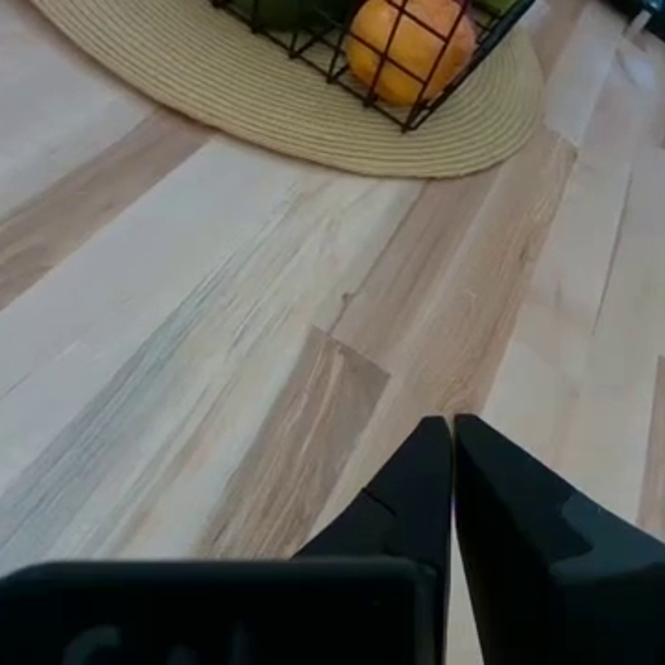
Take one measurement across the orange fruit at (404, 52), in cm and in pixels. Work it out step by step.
Real size ≈ 7.1 cm
Edge pixels: (346, 52), (471, 52)
Size in the image = 471 - 346 = 125 px
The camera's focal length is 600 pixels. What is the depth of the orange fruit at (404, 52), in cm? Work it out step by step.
Depth = focal length · real size / size in the image = 600 · 7.1 / 125 = 34.1 cm
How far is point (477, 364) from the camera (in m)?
0.28
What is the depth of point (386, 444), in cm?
24.2
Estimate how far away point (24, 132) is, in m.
0.25
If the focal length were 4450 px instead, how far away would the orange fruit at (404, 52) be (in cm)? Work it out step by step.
Depth = focal length · real size / size in the image = 4450 · 7.1 / 125 = 252.8 cm
